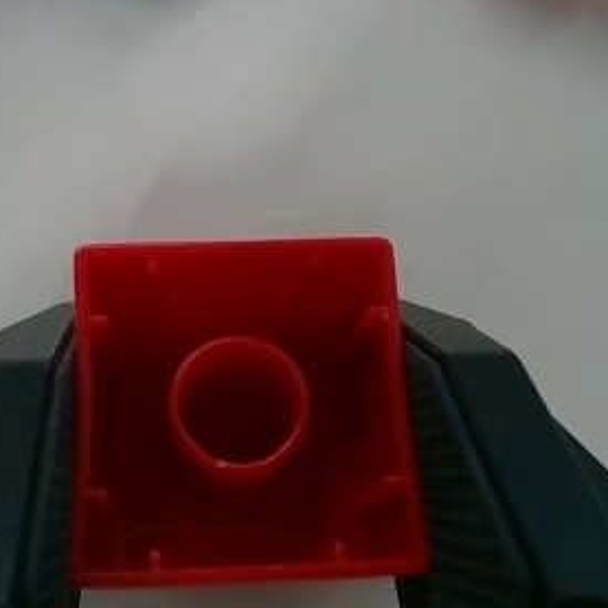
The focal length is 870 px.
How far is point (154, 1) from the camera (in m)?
0.138
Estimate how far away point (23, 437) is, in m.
0.069
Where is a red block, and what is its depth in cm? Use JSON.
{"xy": [246, 453], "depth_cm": 8.8}
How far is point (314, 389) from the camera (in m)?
0.090
